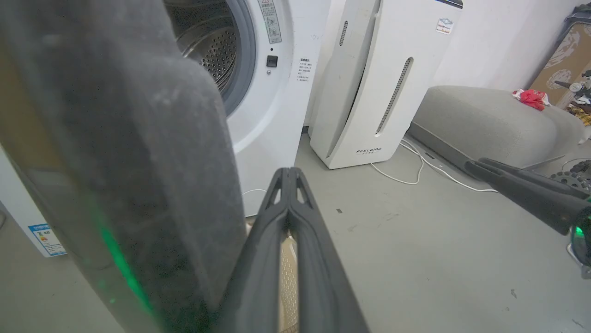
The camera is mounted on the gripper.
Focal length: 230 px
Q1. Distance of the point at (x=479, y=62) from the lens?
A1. around 128.3 cm

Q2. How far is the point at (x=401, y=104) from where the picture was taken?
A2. around 89.6 cm

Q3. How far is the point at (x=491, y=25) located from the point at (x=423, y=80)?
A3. around 76.0 cm

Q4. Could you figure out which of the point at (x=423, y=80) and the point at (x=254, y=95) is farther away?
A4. the point at (x=423, y=80)

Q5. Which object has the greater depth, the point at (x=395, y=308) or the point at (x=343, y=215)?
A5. the point at (x=343, y=215)

